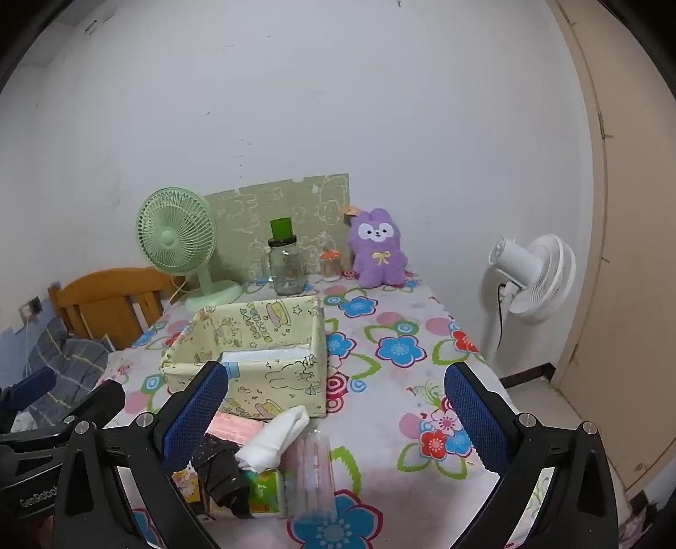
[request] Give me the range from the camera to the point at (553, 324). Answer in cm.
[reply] About 91.2cm from the camera.
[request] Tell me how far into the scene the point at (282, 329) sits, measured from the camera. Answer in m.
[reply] It's about 0.399m away.
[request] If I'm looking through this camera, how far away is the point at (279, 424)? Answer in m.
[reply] Maybe 0.222m.
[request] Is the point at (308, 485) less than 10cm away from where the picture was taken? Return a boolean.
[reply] False
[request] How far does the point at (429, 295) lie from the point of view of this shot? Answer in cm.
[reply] 56.2cm from the camera.
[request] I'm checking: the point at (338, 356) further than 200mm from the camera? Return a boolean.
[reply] True
